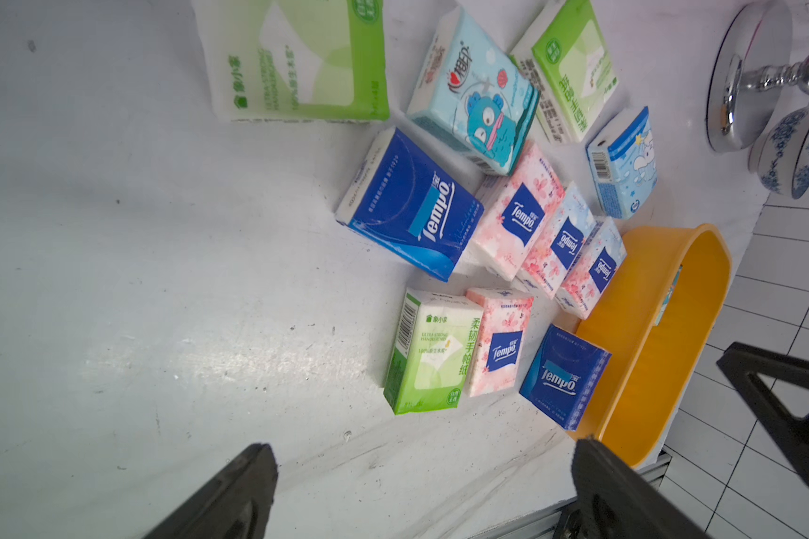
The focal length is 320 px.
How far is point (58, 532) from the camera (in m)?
0.15
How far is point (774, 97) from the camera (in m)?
0.37
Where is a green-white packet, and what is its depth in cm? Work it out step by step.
Position in the image: (293, 46)
Endpoints: (204, 55), (384, 55)
Span in pixels = 384 - 204 = 180 px
True span ≈ 7.0 cm
Distance from the camera = focal length * true span / span in pixels = 320 * 7.0 / 180 = 12.4 cm
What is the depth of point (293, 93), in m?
0.13
